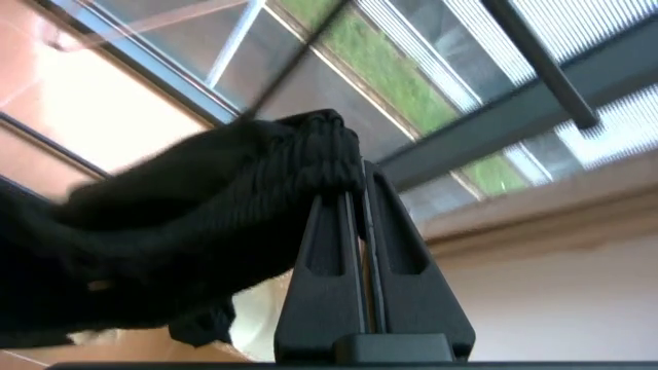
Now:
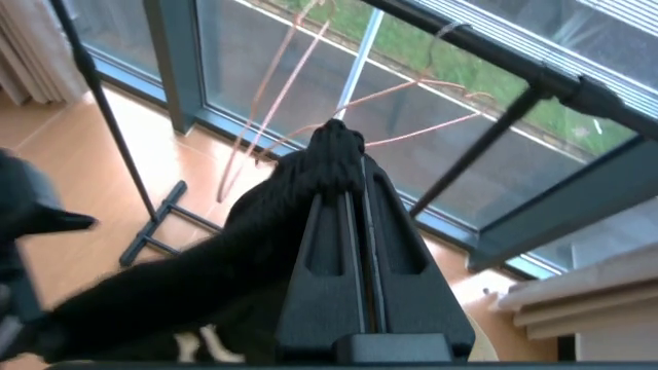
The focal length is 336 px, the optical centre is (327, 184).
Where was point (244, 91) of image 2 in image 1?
out of view
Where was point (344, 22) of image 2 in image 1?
out of view
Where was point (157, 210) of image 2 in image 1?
out of view
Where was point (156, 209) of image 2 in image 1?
out of view
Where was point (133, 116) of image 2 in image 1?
out of view
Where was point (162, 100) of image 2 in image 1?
out of view
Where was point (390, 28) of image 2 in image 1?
out of view
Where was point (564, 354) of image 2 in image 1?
hidden
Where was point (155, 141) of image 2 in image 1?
out of view
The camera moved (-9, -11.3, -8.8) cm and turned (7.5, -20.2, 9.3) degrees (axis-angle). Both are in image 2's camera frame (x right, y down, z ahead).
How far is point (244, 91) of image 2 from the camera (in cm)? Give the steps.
In image 1: out of view, so can't triangulate
Depth ≈ 131.7 cm
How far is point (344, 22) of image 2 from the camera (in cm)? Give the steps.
In image 1: out of view, so can't triangulate
Depth ≈ 91.5 cm
